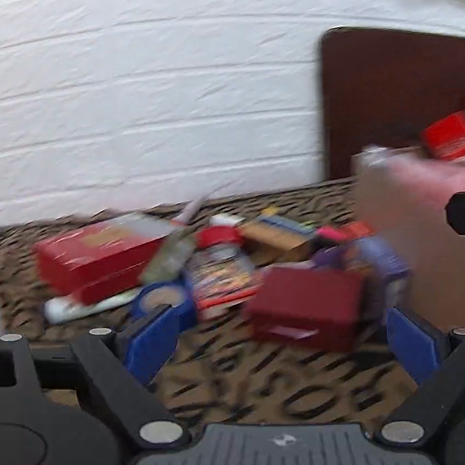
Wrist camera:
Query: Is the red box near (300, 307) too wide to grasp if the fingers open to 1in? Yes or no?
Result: Yes.
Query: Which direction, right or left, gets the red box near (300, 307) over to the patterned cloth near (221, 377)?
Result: Left.
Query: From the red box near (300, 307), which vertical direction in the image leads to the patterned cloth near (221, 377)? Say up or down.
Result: Down.
